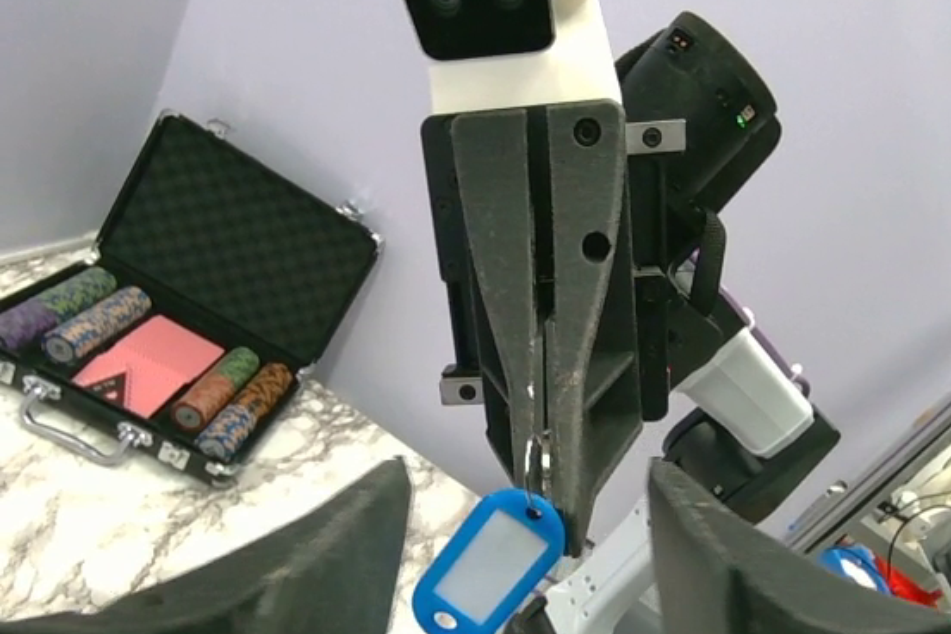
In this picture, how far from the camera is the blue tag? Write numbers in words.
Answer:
fifteen centimetres
